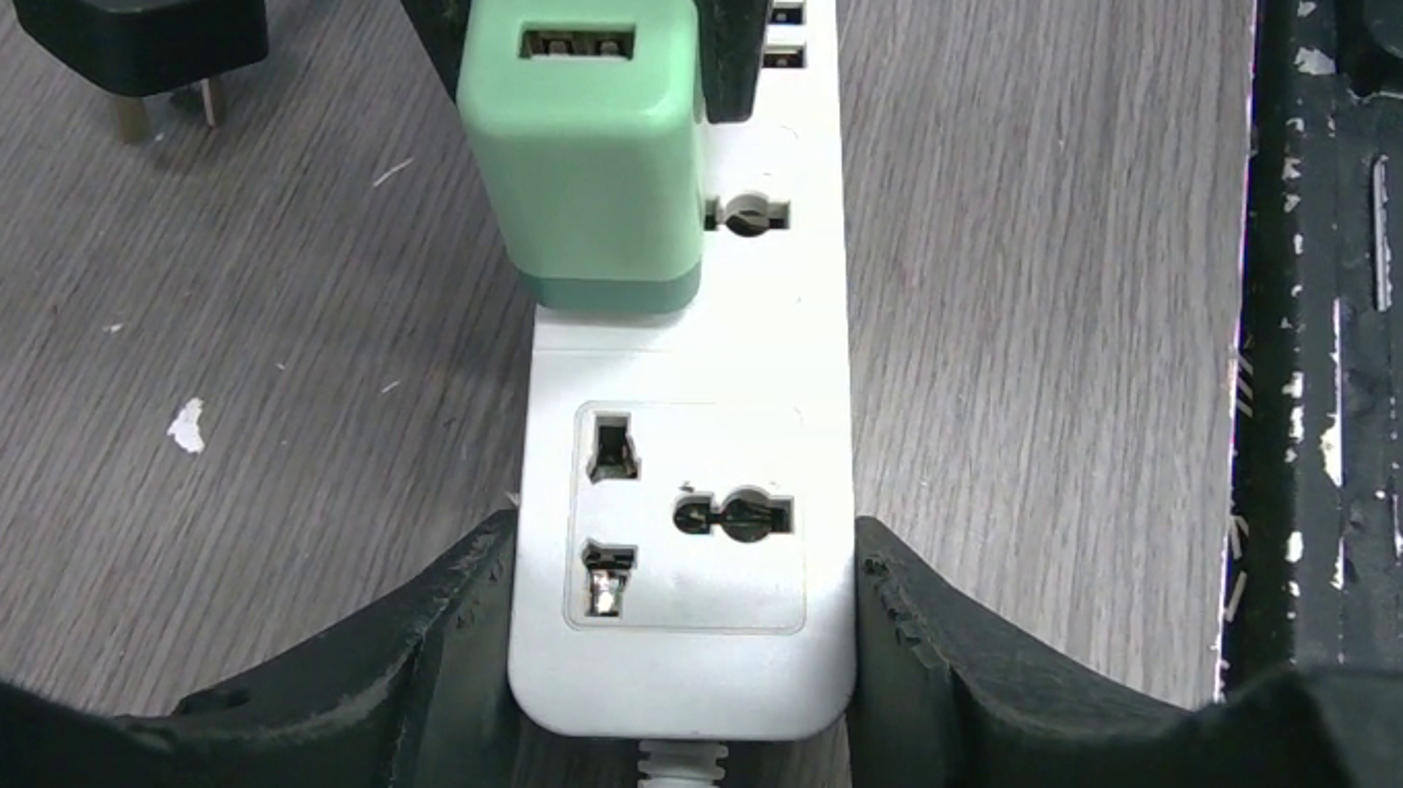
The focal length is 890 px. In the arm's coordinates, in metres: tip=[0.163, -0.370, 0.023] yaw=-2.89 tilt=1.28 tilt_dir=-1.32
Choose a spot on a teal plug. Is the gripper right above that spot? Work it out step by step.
Teal plug: at (582, 44)
Going straight down, the gripper lands at: (680, 539)
Error right in the picture ≈ -0.010 m
Error up in the picture ≈ 0.036 m
Picture right, in the arm's axes = (cos(yaw), sin(yaw)) = (cos(-2.89), sin(-2.89)) = (-0.969, -0.249)
Picture up, in the arm's axes = (-sin(yaw), cos(yaw)) = (0.249, -0.969)
Move = error right · picture right + error up · picture up = -0.010 · (-0.969, -0.249) + 0.036 · (0.249, -0.969) = (0.019, -0.032) m
Goal = tip + move = (0.163, -0.370) + (0.019, -0.032) = (0.182, -0.402) m
Length of the move = √(0.019² + (-0.032)²) = 0.037 m
Lined up (within 0.02 m)? 0.037 ≥ 0.02, so no
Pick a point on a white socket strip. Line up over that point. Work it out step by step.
White socket strip: at (679, 634)
Going straight down, the gripper lands at: (680, 539)
Error right in the picture ≈ 0.000 m
Error up in the picture ≈ -0.020 m
Picture right, in the arm's axes = (cos(yaw), sin(yaw)) = (cos(-2.89), sin(-2.89)) = (-0.969, -0.249)
Picture up, in the arm's axes = (-sin(yaw), cos(yaw)) = (0.249, -0.969)
Move = error right · picture right + error up · picture up = 0.000 · (-0.969, -0.249) + (-0.020) · (0.249, -0.969) = (-0.005, 0.019) m
Goal = tip + move = (0.163, -0.370) + (-0.005, 0.019) = (0.158, -0.351) m
Length of the move = √((-0.005)² + 0.019²) = 0.01965 m
Lined up already (within 0.02 m)? 0.01965 < 0.02, so yes
